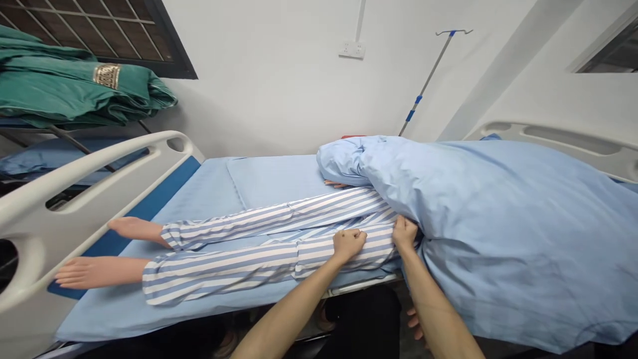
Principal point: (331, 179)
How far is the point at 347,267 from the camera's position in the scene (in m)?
0.438

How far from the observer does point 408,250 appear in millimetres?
380

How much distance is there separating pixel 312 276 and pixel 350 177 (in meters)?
0.460

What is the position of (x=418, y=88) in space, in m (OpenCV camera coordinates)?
(0.646, -0.890, 1.148)

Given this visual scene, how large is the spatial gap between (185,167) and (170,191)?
0.605 feet

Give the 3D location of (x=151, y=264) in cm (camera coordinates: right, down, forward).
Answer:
(-44.5, 27.7, 38.5)

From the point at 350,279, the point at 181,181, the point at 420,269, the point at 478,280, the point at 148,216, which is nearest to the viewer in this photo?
the point at 478,280

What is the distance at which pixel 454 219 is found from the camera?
322 millimetres

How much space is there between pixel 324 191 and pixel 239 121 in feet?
3.435

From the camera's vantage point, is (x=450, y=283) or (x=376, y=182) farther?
(x=376, y=182)

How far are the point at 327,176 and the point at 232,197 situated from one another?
17.64 inches

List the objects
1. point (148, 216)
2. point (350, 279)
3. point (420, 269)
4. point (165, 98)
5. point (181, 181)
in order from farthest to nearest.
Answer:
point (165, 98) > point (181, 181) > point (148, 216) > point (350, 279) > point (420, 269)

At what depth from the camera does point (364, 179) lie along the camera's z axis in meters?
0.654

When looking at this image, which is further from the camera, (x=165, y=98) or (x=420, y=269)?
(x=165, y=98)

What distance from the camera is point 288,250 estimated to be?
429mm

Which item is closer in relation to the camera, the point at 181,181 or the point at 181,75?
the point at 181,181

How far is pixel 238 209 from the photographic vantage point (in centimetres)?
63.4

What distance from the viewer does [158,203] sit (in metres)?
0.608

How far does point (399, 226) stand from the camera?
419 mm

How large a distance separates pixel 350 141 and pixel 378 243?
0.542 m

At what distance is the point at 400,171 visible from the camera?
0.442m

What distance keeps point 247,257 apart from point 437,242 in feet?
1.561

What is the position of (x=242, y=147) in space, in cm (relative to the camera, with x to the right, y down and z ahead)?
(-77.9, -37.5, 136.4)
